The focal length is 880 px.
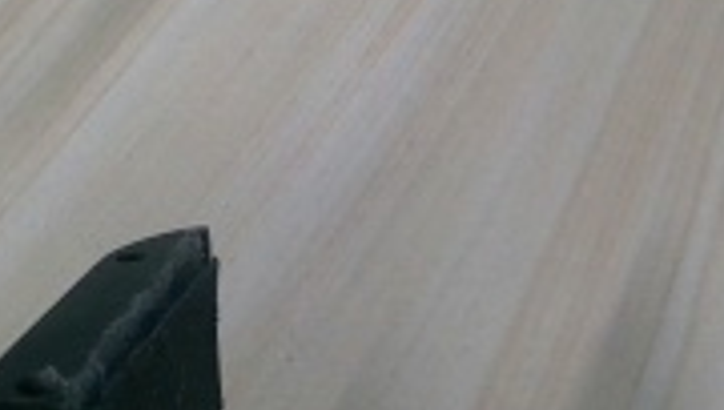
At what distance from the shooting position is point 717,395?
0.133 meters

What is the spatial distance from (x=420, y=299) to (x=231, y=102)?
2.02 inches

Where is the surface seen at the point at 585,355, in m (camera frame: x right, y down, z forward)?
(0.036, 0.024, 0.136)

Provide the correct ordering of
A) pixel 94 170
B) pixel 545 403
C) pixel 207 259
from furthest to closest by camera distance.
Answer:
pixel 94 170 > pixel 545 403 > pixel 207 259

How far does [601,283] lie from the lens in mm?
143

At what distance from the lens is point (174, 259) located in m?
0.089

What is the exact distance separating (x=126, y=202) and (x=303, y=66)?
4.1 centimetres

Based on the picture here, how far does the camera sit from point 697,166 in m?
0.154

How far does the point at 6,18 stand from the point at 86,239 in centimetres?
5.2

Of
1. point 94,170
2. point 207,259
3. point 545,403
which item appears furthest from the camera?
point 94,170

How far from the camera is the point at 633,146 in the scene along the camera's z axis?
156 millimetres

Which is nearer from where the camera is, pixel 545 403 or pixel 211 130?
pixel 545 403

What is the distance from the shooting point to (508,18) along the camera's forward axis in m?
0.172

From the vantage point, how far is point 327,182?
153 mm

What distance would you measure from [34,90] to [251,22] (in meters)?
0.041

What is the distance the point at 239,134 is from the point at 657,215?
0.075 metres

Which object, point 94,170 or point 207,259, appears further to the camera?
point 94,170

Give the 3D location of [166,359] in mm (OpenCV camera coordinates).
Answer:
(-18, 14, 82)

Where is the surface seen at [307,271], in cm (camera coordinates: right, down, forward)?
(-0.9, 1.1, 14.5)

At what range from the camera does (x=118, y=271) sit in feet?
0.282

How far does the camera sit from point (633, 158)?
0.509 ft

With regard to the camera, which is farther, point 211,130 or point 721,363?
point 211,130

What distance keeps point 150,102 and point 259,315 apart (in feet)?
0.154
